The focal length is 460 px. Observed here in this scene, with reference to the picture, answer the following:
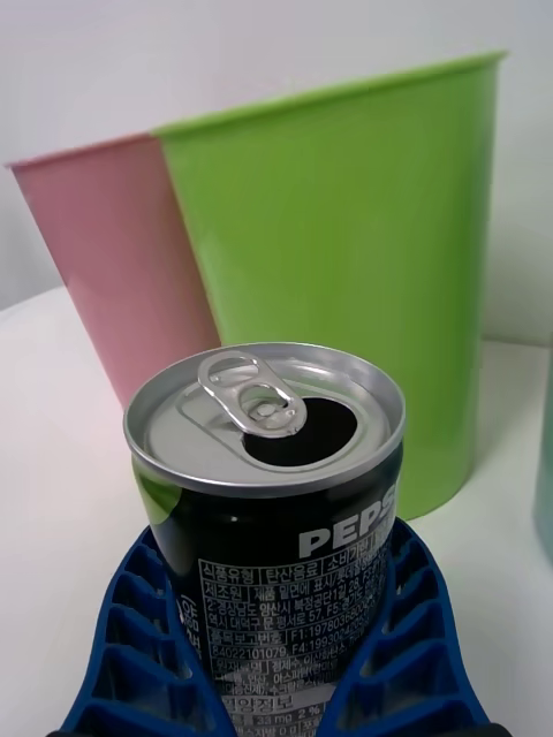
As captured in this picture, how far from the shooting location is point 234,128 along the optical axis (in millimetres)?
171

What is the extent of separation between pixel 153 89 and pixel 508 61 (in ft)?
1.160

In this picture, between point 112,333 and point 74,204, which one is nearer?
point 74,204

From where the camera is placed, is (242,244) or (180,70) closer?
(242,244)

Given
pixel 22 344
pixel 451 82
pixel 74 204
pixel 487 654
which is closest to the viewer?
pixel 451 82

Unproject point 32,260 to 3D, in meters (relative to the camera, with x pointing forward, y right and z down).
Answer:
(0.856, -0.455, -0.212)

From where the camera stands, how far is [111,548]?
0.296 metres

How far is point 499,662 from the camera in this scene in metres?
0.195

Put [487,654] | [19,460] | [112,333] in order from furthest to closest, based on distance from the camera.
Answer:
[19,460] → [112,333] → [487,654]

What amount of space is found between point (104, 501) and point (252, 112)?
0.935ft

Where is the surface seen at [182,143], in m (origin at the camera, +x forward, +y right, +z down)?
(0.186, -0.037, -0.094)

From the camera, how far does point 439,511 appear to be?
0.883 ft

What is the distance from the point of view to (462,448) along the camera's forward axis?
26.9 cm

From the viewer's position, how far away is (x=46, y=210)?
12.15 inches

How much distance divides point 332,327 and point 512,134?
244 mm

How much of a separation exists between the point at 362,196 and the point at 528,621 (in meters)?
0.204

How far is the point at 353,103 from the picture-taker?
0.161 m

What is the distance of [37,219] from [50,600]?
25.6 cm

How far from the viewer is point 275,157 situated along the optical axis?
0.172 meters

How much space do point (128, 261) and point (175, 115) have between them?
262 mm

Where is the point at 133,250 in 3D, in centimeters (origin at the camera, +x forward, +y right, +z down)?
(31.6, -9.7, -8.5)

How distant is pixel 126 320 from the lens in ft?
1.144
